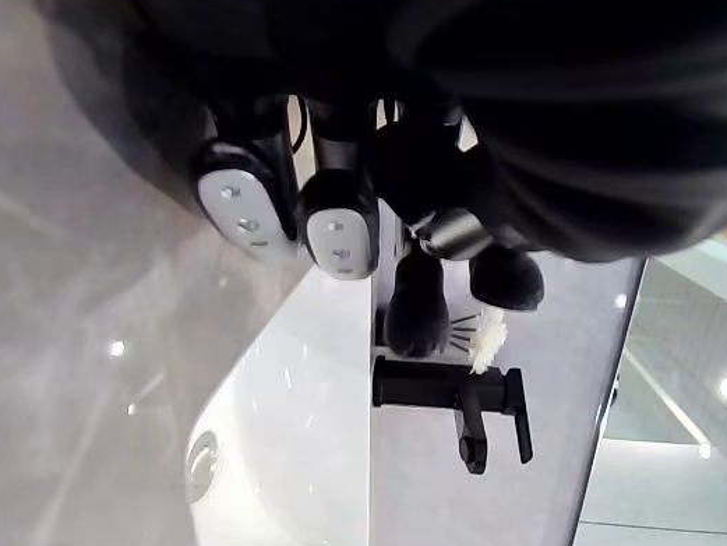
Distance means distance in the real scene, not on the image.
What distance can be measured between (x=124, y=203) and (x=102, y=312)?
0.068ft

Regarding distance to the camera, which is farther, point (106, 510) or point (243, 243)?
point (243, 243)

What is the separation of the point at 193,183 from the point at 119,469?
0.06 meters

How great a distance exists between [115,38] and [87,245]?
37mm

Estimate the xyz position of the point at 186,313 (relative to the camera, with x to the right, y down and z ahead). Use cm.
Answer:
(-4.2, 1.0, 10.3)

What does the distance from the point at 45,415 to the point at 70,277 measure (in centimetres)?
2.2

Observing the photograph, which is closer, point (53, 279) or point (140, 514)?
point (53, 279)

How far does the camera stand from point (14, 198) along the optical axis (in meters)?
0.07

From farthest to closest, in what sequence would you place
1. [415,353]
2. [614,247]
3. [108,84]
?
[415,353] → [108,84] → [614,247]

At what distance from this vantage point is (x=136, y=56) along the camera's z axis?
3.32 inches

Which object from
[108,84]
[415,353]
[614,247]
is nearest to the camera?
[614,247]

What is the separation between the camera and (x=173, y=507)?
0.336 ft

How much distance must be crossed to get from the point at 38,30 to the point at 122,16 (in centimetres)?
1.6

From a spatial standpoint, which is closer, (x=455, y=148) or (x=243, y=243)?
(x=455, y=148)

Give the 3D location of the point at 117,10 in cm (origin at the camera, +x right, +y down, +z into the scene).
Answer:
(-4.3, -4.6, 7.9)

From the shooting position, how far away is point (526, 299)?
4.13 inches

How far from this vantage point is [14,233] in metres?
0.07

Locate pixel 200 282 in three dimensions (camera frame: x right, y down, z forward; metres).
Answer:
(-0.040, 0.003, 0.107)

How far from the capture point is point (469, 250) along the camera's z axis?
0.09m

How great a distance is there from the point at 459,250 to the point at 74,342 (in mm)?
73

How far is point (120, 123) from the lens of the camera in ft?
0.27

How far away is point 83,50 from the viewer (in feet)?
0.25

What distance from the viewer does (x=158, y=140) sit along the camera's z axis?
0.09m
